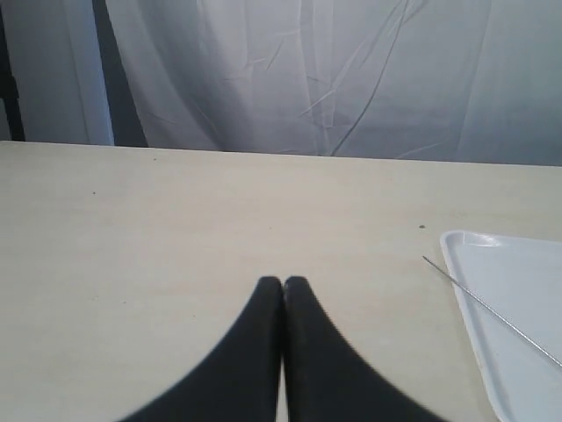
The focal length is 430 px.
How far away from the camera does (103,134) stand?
1.06 metres

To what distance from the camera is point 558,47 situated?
743 millimetres

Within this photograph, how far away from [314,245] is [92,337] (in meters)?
0.24

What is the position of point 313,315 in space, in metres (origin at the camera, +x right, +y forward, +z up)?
(0.007, 0.093, -0.027)

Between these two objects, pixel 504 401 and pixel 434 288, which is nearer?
pixel 504 401

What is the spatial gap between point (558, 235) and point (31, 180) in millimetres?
671

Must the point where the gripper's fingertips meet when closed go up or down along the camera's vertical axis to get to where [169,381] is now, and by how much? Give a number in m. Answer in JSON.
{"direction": "down", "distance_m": 0.107}

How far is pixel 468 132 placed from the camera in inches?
32.58

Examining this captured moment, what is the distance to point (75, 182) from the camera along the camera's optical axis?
579 mm

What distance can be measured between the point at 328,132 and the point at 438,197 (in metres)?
0.30

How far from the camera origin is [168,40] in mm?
812

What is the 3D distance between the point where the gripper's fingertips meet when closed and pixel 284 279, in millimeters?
309

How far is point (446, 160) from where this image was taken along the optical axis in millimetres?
859

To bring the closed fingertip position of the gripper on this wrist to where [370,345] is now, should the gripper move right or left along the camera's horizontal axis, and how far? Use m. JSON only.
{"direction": "right", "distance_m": 0.073}

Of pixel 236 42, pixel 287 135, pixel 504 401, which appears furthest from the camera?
pixel 287 135

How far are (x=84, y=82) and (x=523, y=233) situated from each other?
932 millimetres

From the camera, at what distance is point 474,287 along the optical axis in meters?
0.43

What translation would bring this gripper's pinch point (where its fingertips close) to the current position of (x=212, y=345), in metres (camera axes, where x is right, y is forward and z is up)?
(-0.055, 0.230, -0.092)

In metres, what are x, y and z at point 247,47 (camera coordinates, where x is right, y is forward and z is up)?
(-0.059, 0.782, 0.258)

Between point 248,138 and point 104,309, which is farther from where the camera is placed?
point 248,138

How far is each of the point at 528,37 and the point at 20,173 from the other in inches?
32.37

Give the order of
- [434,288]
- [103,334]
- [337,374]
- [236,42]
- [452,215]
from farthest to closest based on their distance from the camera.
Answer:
[236,42]
[452,215]
[434,288]
[103,334]
[337,374]

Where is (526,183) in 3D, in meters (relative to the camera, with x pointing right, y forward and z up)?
(0.369, 0.653, 0.012)

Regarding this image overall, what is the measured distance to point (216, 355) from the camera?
0.08 meters

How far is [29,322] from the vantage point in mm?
362

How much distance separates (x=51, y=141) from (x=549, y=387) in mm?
1082

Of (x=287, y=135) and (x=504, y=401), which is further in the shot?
(x=287, y=135)
